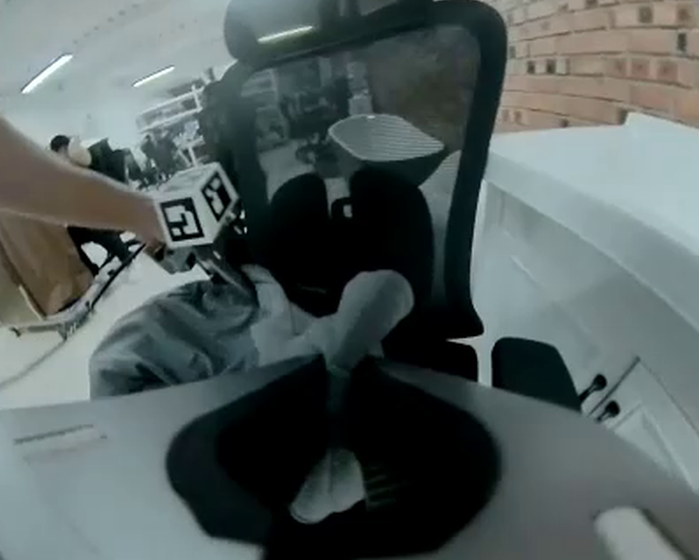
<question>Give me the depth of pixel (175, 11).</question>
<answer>196.4 cm</answer>
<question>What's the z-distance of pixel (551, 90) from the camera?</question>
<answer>61.7 cm</answer>
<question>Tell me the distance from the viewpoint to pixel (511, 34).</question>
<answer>63.7 cm</answer>
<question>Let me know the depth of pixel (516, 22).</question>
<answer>57.6 cm</answer>
